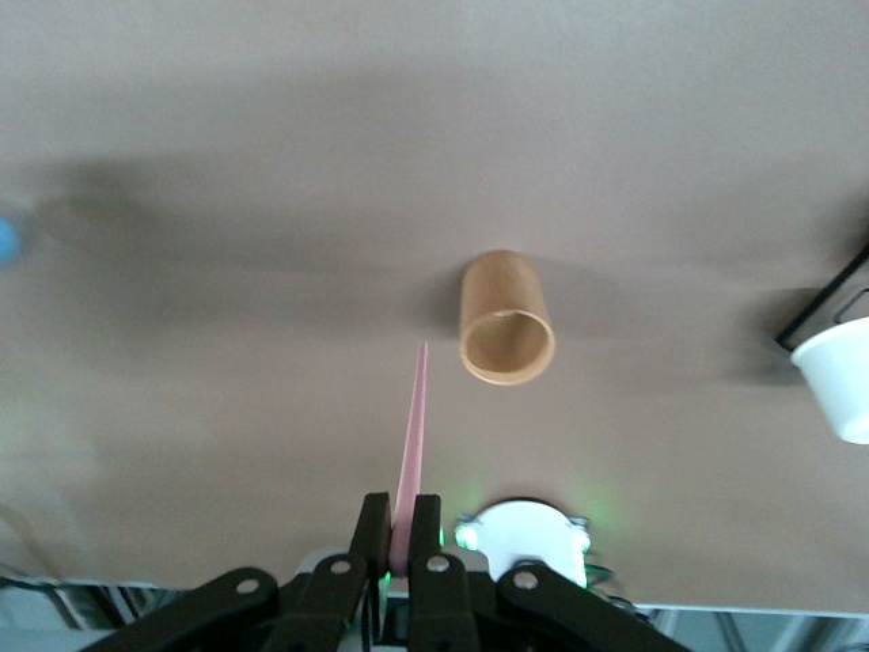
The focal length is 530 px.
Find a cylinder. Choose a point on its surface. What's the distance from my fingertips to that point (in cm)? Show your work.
Where the fingertips would meet: pixel (402, 519), depth: about 16.4 cm
Cylinder: pixel (505, 332), depth: about 53.3 cm
Forward = object depth - fingertip depth = 53.3 - 16.4 = 36.9 cm
Right of the fingertips: about 8.0 cm
Down from the fingertips: about -5.6 cm
Total distance = sqrt(forward^2 + right^2 + down^2) = sqrt(36.9^2 + 8.0^2 + (-5.6)^2) = 38.2 cm
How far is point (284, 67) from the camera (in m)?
0.468
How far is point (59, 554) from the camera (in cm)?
88.5
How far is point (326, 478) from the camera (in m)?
0.744
